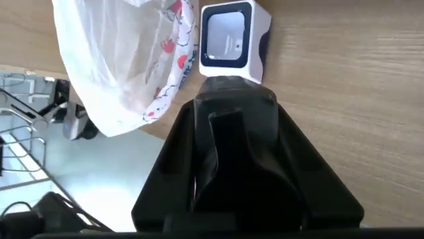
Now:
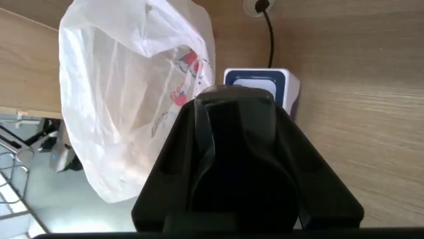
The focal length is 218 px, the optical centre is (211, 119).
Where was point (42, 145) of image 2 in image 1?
[54, 115]
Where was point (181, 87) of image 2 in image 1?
[170, 36]
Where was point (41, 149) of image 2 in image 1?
[54, 119]
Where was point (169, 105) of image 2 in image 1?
[159, 54]
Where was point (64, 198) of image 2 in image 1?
[80, 166]
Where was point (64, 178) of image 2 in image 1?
[79, 146]
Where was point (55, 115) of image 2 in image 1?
[61, 76]
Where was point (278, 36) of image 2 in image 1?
out of view
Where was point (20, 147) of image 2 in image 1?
[35, 117]
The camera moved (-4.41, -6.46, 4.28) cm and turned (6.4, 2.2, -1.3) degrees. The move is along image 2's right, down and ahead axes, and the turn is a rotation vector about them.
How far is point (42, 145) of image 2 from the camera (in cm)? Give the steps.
Match in image 1: (54, 115)
Lens distortion: small
Corrected for the turn = (54, 115) rotated by (-6.4, -2.2, 1.3) degrees = (40, 136)
Parallax in y = 136 - 145 = -9 px, too small to triangulate
Estimated depth: about 170.4 cm
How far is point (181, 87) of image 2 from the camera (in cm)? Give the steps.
Match in image 1: (170, 36)
Lens distortion: small
Corrected for the turn = (170, 36) rotated by (-6.4, -2.2, 1.3) degrees = (164, 61)
Parallax in y = 61 - 87 = -26 px
Pixels from centre = 61 - 119 = -58 px
Depth = (focal length * move down - pixels from centre * move ahead) / parallax = (218 * (-6.46) - (-58) * 4.28) / (-26) = (-1408.28 - (-248.24)) / (-26) = -1160.04 / (-26) = 44.6 cm
